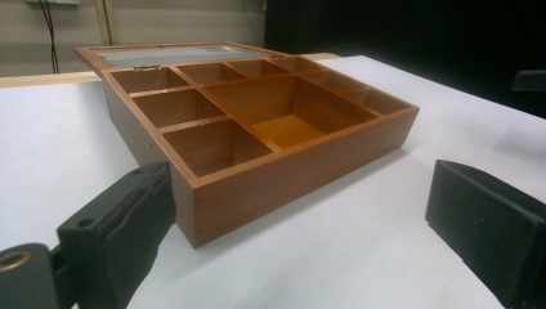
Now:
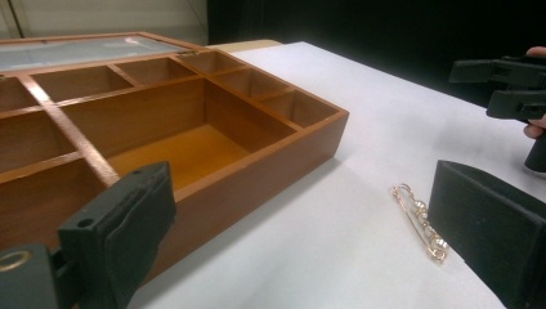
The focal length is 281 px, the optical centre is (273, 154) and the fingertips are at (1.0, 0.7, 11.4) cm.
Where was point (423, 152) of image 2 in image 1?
[483, 152]
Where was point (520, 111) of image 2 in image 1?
out of view
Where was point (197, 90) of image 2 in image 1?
[289, 85]
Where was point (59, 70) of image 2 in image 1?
[192, 64]
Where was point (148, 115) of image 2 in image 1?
[254, 101]
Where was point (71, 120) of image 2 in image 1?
[212, 96]
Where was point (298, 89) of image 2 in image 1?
[372, 88]
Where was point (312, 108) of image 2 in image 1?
[385, 104]
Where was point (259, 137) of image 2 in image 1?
[340, 122]
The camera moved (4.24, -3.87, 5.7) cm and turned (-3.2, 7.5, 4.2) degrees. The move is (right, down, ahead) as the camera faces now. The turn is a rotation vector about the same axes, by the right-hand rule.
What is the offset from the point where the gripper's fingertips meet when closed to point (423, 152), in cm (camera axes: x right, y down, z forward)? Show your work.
In image 1: (483, 152)
Lens distortion: small
Corrected for the turn = (483, 152) rotated by (3.2, -7.5, -4.2) degrees = (430, 124)
Shift in y = 124 - 152 = -28 px
Pixels from centre = 124 - 154 = -30 px
Depth = (focal length * move down - pixels from centre * move ahead) / shift = (281 * (-3.87) - (-30) * 5.7) / (-28) = (-1087.47 - (-171)) / (-28) = -916.47 / (-28) = 32.7 cm
Right of the camera = (x - centre x) * depth / focal length = (423 - 273) * 32.7 / 281 = 17.5 cm
Down from the camera = (y - centre y) * depth / focal length = (152 - 154) * 32.7 / 281 = -0.2 cm
From the fingertips = (right, down, depth) - fingertips = (17.5, -0.2, 32.7) - (1.0, 0.7, 11.4) = (16.5, -0.9, 21.3) cm
Would closing now pinch that exact spot? no
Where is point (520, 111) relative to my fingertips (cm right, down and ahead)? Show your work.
In image 1: out of view, so can't triangulate
Depth ≈ 23.0 cm
Right of the camera ≈ 20.5 cm
Down from the camera ≈ -3.6 cm
From the fingertips = (right, down, depth) - fingertips = (20.5, -3.6, 23.0) - (1.0, 0.7, 11.4) = (19.5, -4.3, 11.6) cm
Would closing now pinch that exact spot? no
